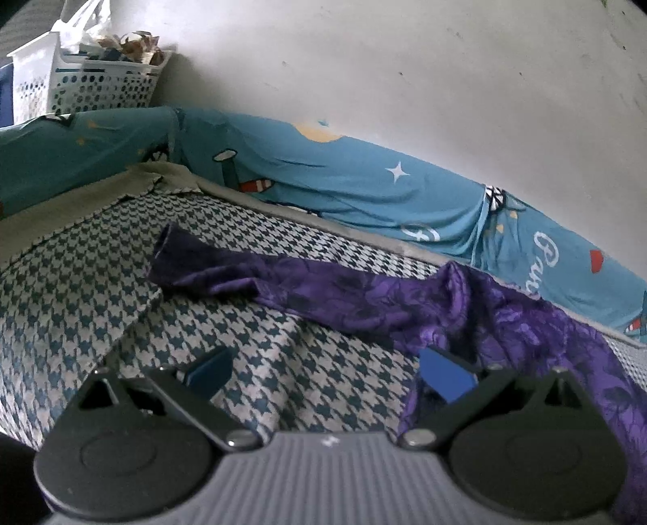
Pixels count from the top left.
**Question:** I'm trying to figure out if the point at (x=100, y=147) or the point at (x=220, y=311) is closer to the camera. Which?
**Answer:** the point at (x=220, y=311)

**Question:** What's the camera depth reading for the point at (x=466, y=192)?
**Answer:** 53.2 cm

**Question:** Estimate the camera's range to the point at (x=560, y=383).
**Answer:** 7.2 cm

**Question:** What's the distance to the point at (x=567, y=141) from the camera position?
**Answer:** 49.1 cm

